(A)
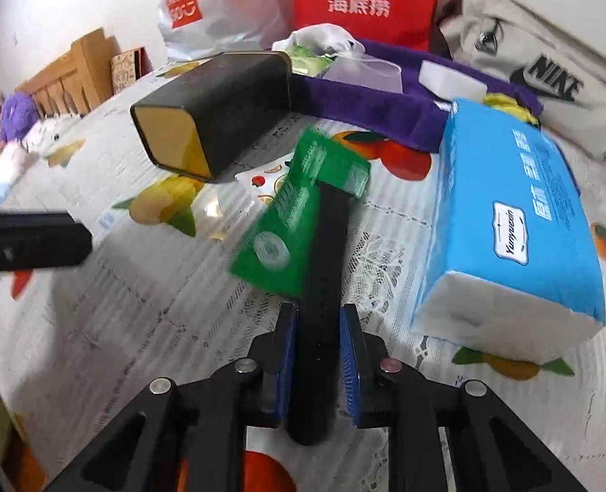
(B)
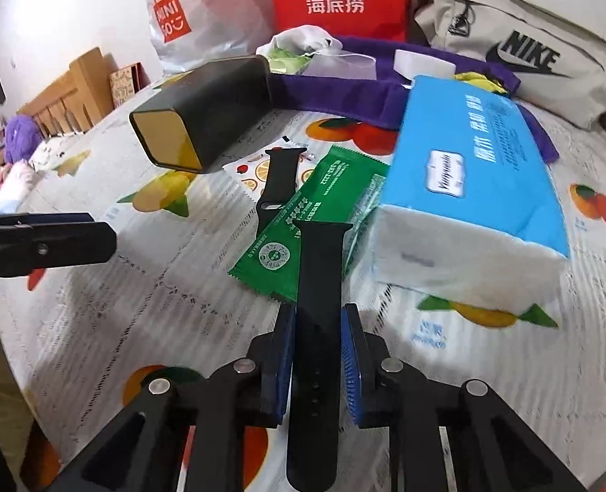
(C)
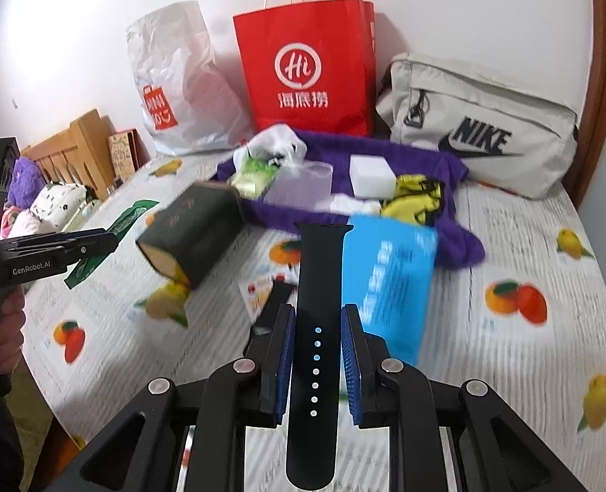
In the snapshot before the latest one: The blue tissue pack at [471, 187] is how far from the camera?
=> Looks like 94 millimetres.
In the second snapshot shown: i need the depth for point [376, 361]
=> I'd say 85 millimetres.
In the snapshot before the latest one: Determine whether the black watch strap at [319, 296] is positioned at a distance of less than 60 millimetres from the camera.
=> No
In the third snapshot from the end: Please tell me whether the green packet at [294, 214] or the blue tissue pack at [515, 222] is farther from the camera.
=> The green packet lies farther out.
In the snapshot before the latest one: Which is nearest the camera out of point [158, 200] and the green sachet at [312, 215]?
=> The green sachet at [312, 215] is closer.
